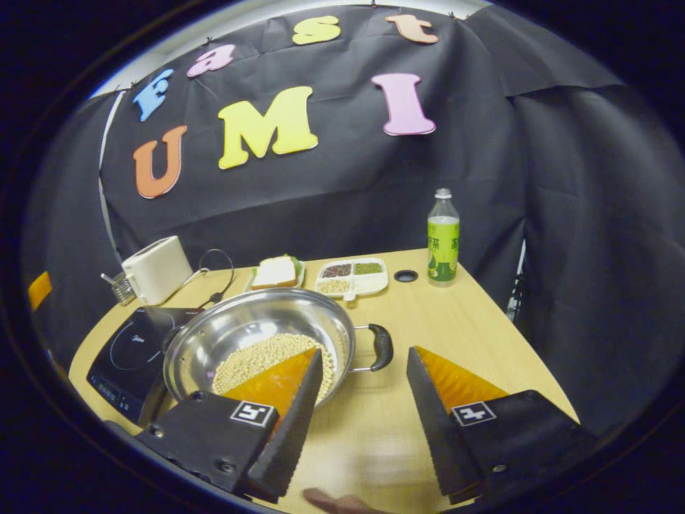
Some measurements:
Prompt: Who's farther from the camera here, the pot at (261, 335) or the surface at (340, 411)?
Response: The pot at (261, 335)

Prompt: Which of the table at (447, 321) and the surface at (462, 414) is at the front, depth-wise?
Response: The surface at (462, 414)

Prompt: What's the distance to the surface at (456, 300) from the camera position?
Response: About 38.0 centimeters

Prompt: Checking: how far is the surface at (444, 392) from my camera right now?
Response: About 7.8 centimeters

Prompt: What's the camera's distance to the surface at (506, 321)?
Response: About 28.9 centimeters

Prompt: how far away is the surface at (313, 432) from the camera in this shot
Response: About 18.7 centimeters

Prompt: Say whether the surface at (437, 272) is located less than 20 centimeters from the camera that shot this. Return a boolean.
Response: False

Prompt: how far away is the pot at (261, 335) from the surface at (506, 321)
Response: About 40.4 centimeters

